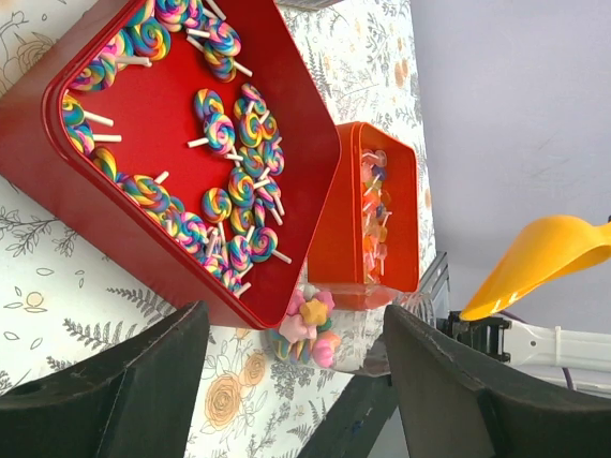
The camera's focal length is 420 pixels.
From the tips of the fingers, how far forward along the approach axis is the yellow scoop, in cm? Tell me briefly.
10.4 cm forward.
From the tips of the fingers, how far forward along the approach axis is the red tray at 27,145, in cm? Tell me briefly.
6.0 cm forward.
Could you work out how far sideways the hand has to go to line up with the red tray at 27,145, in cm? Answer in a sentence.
My estimate is 10.8 cm left.
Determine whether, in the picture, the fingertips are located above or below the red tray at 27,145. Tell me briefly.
In the picture, the fingertips are below the red tray at 27,145.
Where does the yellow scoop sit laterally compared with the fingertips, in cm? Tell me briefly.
17.3 cm right to line up with the yellow scoop.
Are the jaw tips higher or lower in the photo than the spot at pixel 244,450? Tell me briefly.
The jaw tips are higher in the photo.
